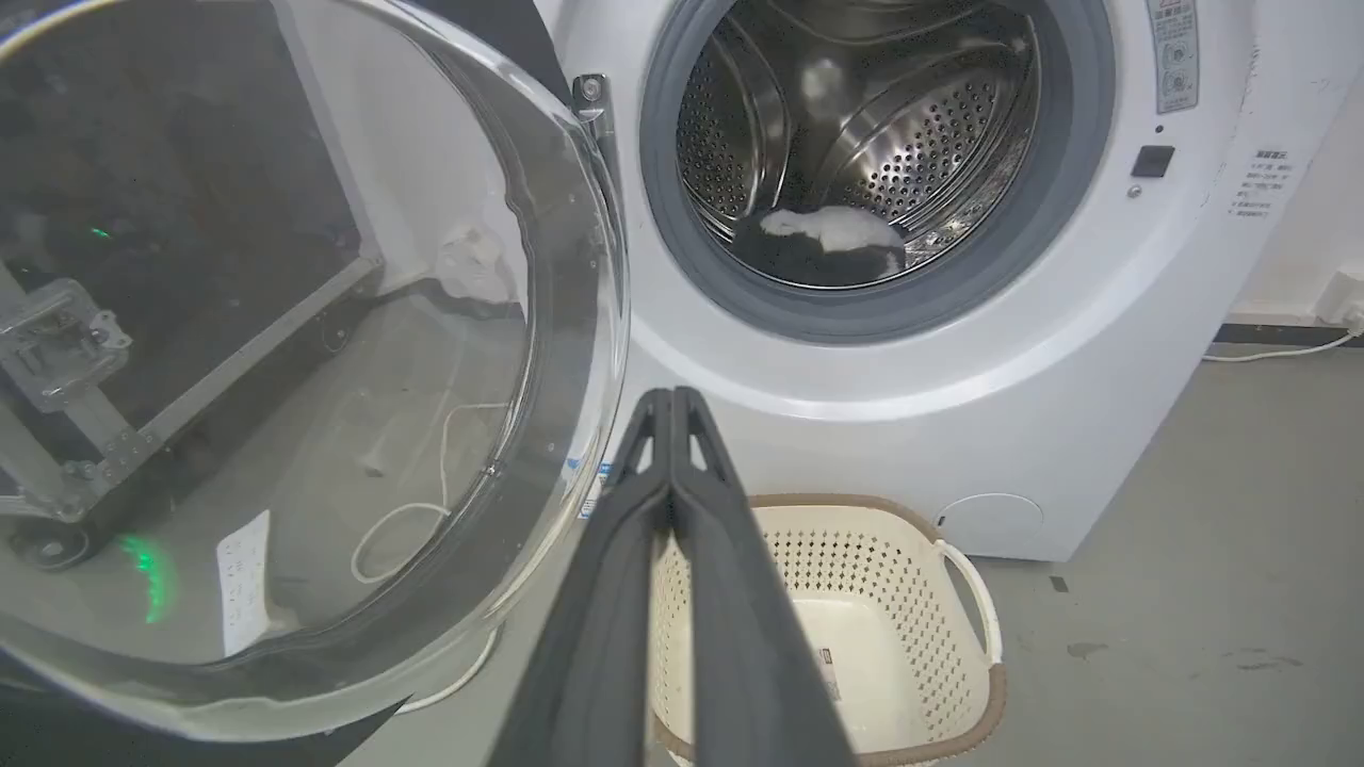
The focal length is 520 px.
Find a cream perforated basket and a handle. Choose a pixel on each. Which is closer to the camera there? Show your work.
Cream perforated basket: pixel (911, 672), depth ≈ 52.1 cm
Handle: pixel (950, 550), depth ≈ 47.3 cm
Depths: 47.3 < 52.1
Closer: handle
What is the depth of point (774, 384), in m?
0.53
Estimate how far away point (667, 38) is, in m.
0.36
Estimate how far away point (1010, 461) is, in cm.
51.4
